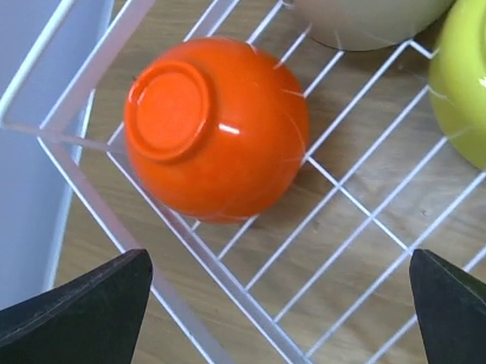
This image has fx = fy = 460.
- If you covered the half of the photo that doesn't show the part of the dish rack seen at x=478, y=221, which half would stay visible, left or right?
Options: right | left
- right
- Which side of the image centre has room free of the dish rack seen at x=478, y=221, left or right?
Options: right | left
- left
